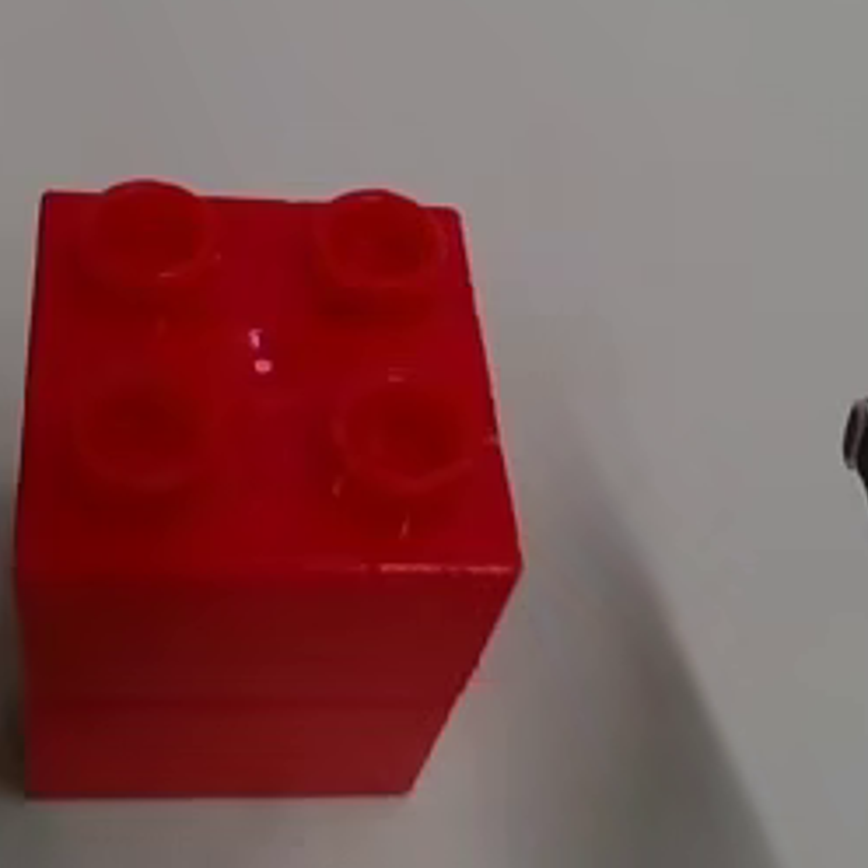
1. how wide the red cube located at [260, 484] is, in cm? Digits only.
3.2
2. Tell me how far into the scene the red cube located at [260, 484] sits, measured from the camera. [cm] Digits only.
9.1
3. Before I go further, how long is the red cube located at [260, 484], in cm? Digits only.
4.8
